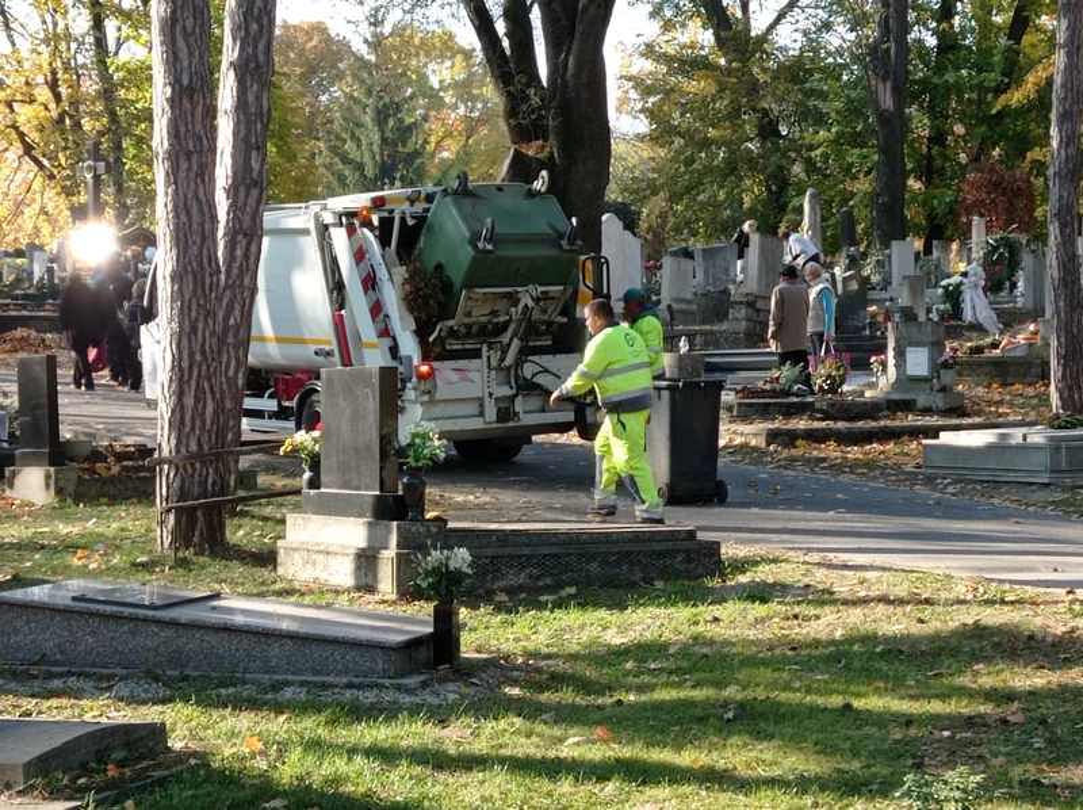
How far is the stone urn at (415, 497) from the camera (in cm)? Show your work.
Edges: (413, 467), (413, 521)
True span ≈ 32.8 cm
Apparent span = 521 − 467 = 54 px
Focal length ≈ 1600 px
Depth = focal length × true span ÷ apparent span = 1600 × 32.8 ÷ 54 = 971.9 cm
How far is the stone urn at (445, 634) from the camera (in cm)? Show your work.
Edges: (446, 602), (446, 666)
True span ≈ 30.9 cm
Apparent span = 666 − 602 = 64 px
Depth = focal length × true span ÷ apparent span = 1600 × 30.9 ÷ 64 = 772.5 cm
